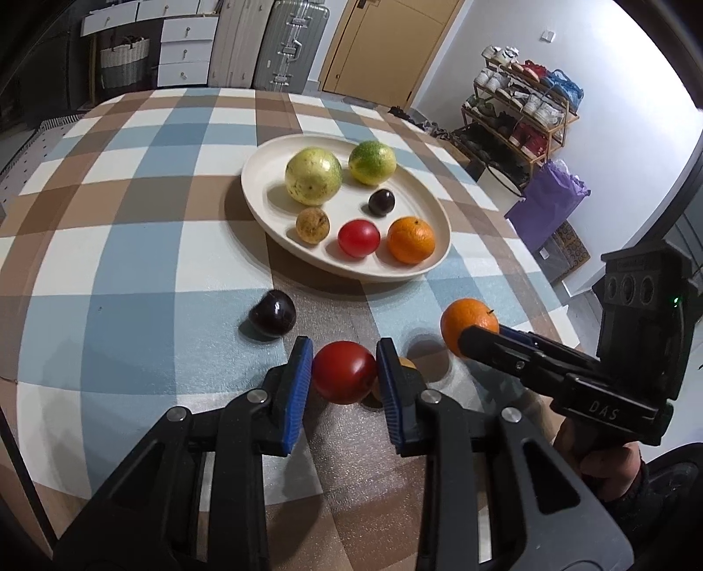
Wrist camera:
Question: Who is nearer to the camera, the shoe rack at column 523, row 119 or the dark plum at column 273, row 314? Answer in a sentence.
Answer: The dark plum is closer.

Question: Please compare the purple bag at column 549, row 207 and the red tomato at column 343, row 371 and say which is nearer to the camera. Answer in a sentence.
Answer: That would be the red tomato.

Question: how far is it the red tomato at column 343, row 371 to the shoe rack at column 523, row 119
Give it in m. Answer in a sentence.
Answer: It comes to 1.726 metres.

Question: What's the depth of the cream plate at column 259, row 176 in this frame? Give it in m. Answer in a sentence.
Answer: I'd estimate 0.223 metres.

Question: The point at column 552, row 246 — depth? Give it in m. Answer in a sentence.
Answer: I'd say 1.164 metres.

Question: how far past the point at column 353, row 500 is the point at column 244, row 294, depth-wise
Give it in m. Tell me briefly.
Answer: 0.056 metres farther.

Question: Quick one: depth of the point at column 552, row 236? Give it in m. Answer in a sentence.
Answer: The camera is 1.166 metres from the point at column 552, row 236.

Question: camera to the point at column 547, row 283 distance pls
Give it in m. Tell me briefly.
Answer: About 0.326 metres from the camera.

